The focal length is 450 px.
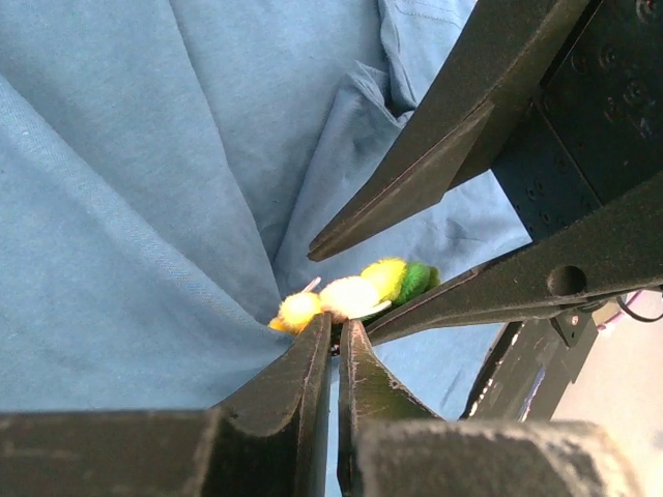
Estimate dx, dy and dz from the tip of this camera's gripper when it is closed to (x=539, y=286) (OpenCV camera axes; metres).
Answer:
(0.049, -0.016, -0.041)

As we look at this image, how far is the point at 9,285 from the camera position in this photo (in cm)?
16.1

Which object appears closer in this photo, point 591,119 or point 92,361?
point 591,119

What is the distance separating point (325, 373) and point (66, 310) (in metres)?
0.122

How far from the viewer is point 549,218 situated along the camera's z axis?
0.453 feet

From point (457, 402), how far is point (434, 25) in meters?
0.254

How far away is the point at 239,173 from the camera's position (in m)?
0.206

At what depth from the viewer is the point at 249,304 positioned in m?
0.210

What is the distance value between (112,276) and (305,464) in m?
0.140

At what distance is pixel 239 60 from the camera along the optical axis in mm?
200

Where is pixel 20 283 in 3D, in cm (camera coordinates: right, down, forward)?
(-10.9, 1.2, 16.3)

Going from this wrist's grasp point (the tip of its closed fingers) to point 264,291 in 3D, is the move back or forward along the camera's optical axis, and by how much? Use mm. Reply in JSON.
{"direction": "forward", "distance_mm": 65}

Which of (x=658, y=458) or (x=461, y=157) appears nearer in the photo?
(x=461, y=157)

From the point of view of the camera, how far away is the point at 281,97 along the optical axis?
21.4 centimetres

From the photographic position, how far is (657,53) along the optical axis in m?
0.085

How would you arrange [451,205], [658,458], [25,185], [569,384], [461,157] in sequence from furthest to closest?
[658,458] > [569,384] > [451,205] > [25,185] > [461,157]

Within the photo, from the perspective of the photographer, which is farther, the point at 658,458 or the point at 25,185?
the point at 658,458

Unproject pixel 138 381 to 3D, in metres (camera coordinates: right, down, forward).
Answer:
(-0.080, 0.056, 0.191)

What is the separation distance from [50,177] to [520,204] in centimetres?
16.3

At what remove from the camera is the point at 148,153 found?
18.2 centimetres

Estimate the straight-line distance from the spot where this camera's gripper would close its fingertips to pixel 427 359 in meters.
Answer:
0.169

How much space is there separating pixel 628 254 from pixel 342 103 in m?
0.159

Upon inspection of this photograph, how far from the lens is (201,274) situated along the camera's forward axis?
7.28 inches

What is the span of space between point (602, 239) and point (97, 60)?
0.176m

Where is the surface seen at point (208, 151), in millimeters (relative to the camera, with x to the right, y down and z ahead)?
(-52, -42, 195)

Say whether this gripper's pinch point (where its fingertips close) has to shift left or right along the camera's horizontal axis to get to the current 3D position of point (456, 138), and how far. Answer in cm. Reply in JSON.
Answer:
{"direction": "right", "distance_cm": 3.2}

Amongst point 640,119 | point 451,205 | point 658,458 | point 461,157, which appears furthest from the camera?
point 658,458
